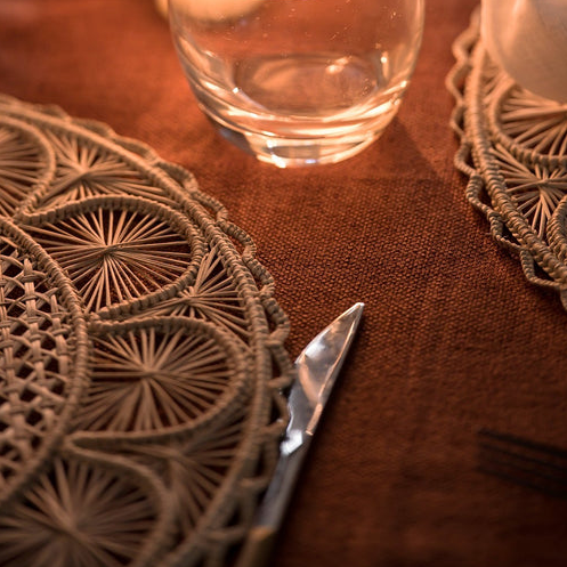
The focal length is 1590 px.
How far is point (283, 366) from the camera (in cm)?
47.0
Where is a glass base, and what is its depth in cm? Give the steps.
Location: (296, 146)
Endpoints: (216, 128), (373, 142)
Apparent size = √((373 - 216)² + (142 - 128)²) = 158 px
Real size ≈ 5.3 cm
Depth = focal length · real size / apparent size = 1590 · 5.3 / 158 = 53.3 cm
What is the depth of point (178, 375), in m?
0.470
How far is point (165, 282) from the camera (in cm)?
49.9
